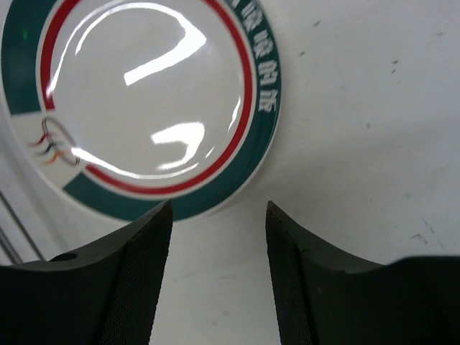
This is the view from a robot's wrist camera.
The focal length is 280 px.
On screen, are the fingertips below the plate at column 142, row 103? yes
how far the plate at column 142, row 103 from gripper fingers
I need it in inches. roughly 5 inches
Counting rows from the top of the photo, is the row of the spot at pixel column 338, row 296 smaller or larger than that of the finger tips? larger
